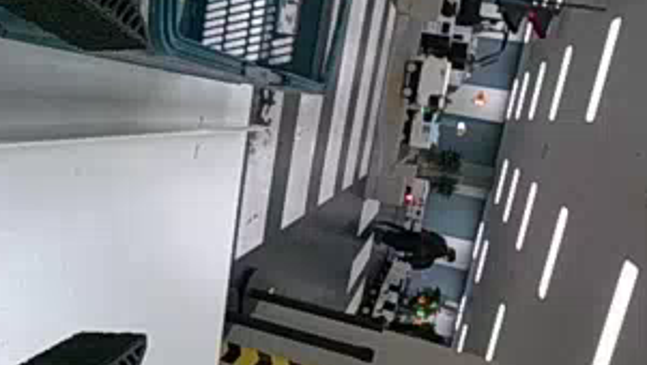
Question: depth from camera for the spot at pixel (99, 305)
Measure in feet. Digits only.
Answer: 1.5

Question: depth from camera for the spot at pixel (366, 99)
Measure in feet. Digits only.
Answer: 17.9

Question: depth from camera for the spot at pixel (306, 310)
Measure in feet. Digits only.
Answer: 9.5

